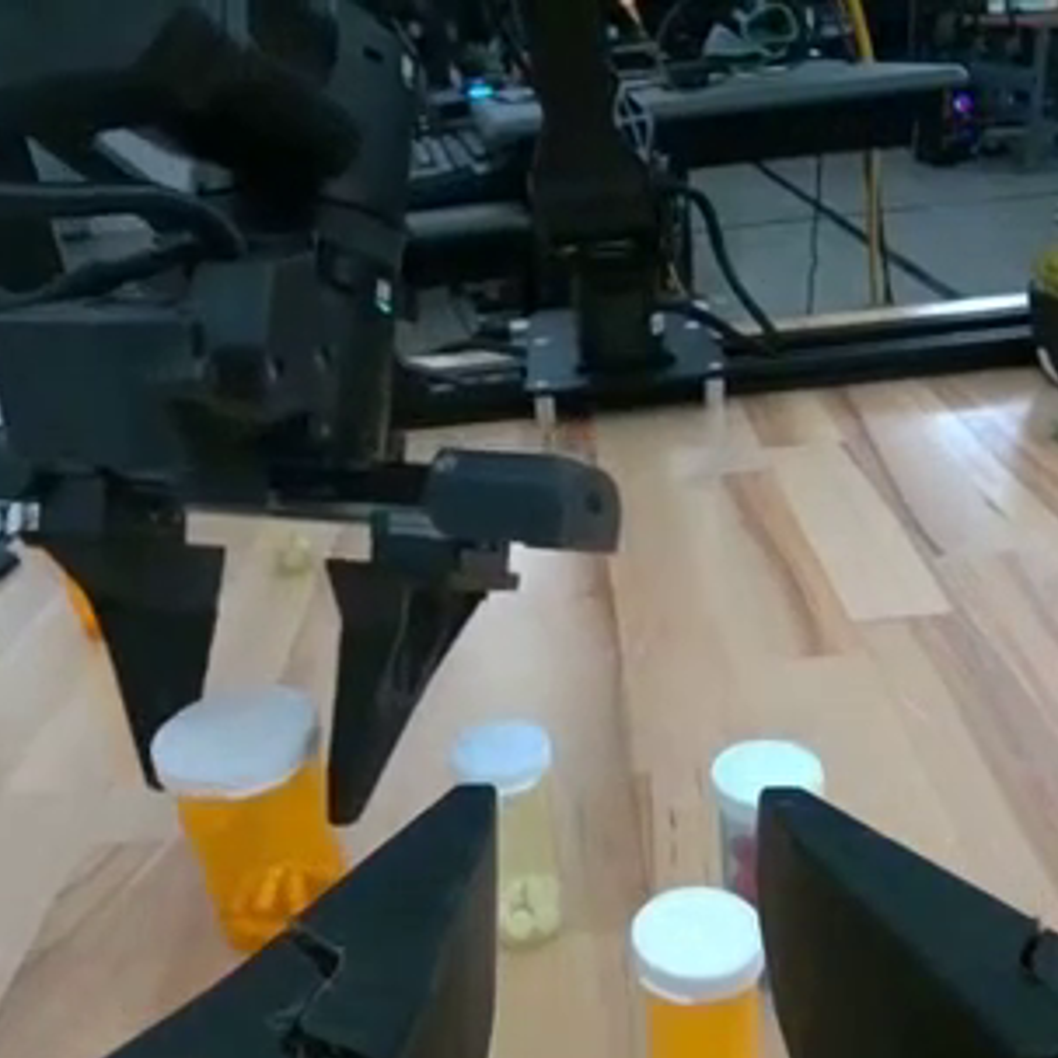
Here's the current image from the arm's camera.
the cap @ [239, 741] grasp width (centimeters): 4.4
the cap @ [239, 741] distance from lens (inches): 12.0
